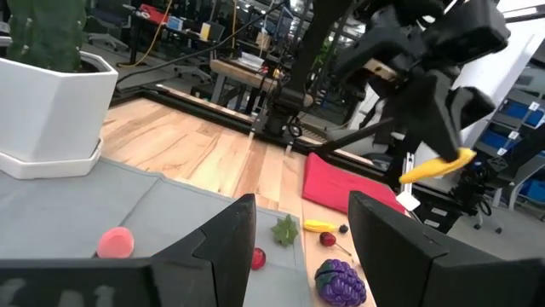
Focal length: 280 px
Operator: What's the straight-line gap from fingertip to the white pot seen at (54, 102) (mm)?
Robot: Estimated at 321 mm.
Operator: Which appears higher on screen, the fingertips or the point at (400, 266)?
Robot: In the camera image, the fingertips appear higher than the point at (400, 266).
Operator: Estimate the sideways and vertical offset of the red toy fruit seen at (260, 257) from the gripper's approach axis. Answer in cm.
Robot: Shift 2.9 cm to the left and 16.7 cm down.
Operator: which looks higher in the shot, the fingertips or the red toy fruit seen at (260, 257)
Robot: The fingertips are higher in the shot.
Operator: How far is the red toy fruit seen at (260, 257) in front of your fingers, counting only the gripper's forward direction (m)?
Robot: About 0.169 m.
